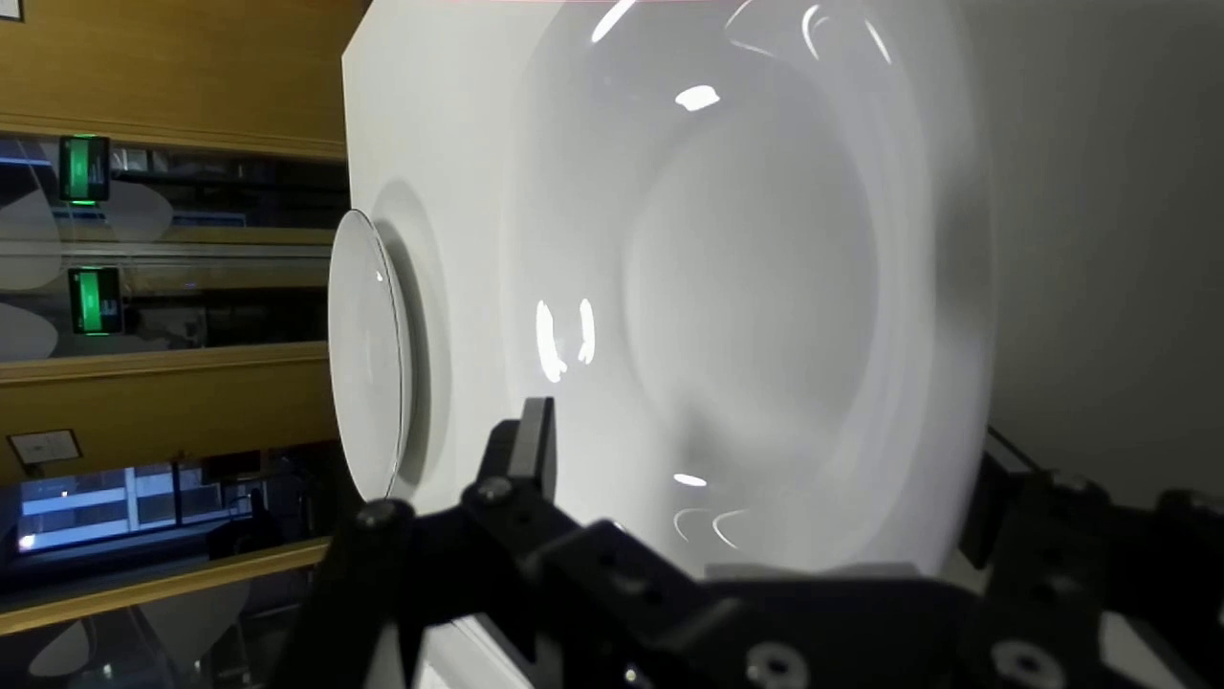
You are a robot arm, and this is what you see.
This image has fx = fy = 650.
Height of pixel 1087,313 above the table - 0 in.
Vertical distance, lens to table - 6 in.
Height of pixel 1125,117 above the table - 0 in.
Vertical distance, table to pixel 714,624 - 4 in.
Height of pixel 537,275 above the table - 1 in.
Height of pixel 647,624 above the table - 4 in.
